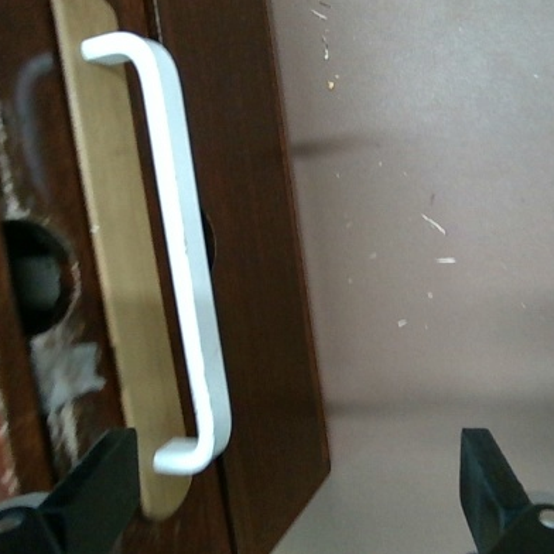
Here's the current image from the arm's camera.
L/R of the white bar handle near (184, 454) w.r.t. gripper = Left
tool tip to the white bar handle near (184, 454) along axis = 0.034m
